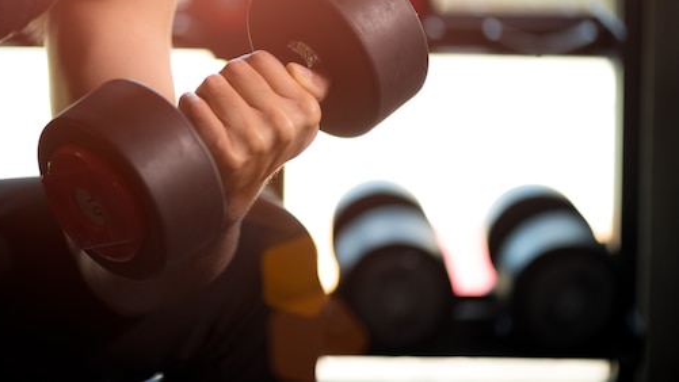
At what distance from the camera does the dumbbell weight plate located at (130, 179) appear, in m? Number only.
Answer: 0.982
Please tell me the depth of the surface at (325, 38) as seen from the camera. Use m. Number only.
Answer: 1.103
Please tell me whether the surface at (241, 279) or the surface at (279, 130) is farther from the camera.
Answer: surface at (241, 279)
From where this photo was taken, how far away is the surface at (57, 20), in m? Number only.
Answer: 1.414
Report the point-to-point distance between the surface at (241, 279) and the dumbbell weight plate located at (130, 179). Use m. Number only.
Answer: 0.340
